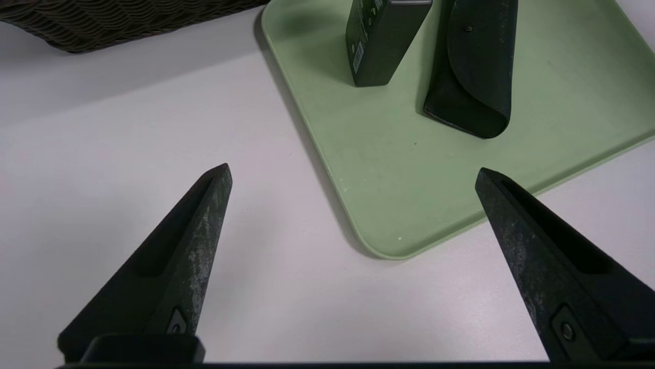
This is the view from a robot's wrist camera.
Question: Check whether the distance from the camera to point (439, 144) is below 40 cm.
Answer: yep

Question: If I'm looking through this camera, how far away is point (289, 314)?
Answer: around 25.2 cm

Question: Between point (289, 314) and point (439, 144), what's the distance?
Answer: around 19.6 cm

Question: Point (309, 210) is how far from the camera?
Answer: around 27.5 cm

